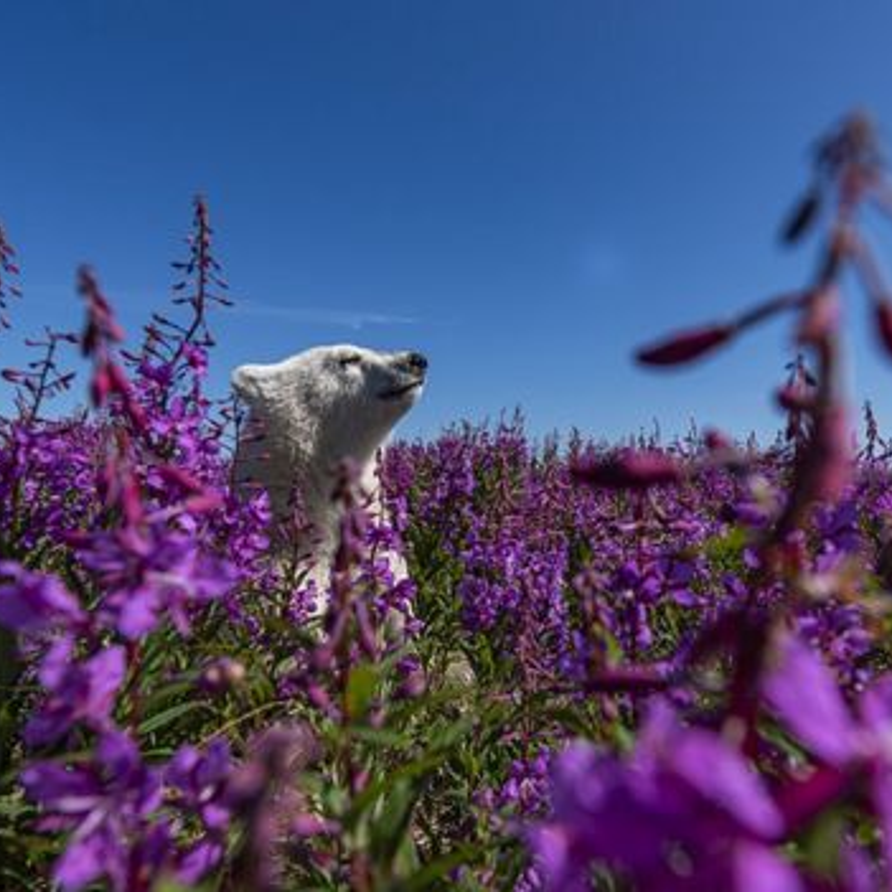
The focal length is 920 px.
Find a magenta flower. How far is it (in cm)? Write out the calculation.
Position in the image: (74, 692)
Endpoints: (29, 743), (115, 649)
Apparent size = sqrt((115 - 29)**2 + (743 - 649)**2) = 127 px
Physical size ~ 2.5 cm
Depth = focal length * physical size / apparent size = 920 * 2.5 / 127 = 18.1 cm
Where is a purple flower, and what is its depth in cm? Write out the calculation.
Position in the image: (153, 578)
Endpoints: (82, 560), (232, 583)
Apparent size = sqrt((232 - 82)**2 + (583 - 560)**2) = 152 px
Physical size ~ 3.0 cm
Depth = focal length * physical size / apparent size = 920 * 3.0 / 152 = 18.2 cm
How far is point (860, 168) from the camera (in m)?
0.118
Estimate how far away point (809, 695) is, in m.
0.106
